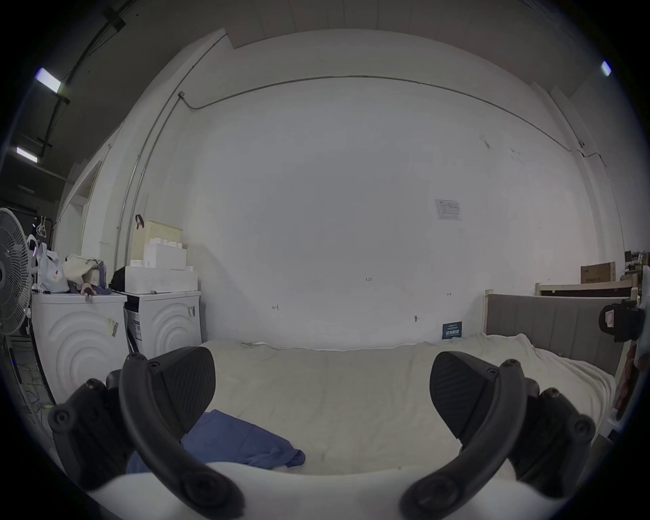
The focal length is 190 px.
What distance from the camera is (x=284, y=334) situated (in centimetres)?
126.1

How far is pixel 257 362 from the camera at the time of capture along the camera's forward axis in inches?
34.04

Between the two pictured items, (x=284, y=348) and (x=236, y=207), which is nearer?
(x=284, y=348)

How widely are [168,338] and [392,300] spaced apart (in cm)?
147.0

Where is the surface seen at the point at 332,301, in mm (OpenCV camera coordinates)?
(47, 276, 1260)

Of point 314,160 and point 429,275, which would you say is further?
point 314,160

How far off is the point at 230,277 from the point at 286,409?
1.090 m

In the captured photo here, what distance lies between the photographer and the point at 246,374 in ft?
2.348

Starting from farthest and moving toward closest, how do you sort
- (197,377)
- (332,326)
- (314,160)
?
(314,160)
(332,326)
(197,377)

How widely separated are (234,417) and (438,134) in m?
2.304

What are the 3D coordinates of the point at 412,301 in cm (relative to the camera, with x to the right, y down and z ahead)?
(59.2, 28.3, 121.0)

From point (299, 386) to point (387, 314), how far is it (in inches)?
30.20

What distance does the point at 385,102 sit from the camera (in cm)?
141.8

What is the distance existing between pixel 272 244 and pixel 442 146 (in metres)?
1.694

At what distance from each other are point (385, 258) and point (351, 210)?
1.354ft

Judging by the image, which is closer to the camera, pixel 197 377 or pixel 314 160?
pixel 197 377

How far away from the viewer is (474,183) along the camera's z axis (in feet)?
4.103

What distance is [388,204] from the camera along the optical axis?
130.0cm

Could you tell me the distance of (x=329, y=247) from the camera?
51.33 inches

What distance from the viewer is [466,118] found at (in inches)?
52.12

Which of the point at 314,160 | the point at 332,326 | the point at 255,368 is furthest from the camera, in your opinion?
the point at 314,160

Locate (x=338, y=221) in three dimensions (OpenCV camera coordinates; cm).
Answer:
(9.2, -27.4, 131.9)

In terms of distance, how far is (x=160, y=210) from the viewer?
150.8cm
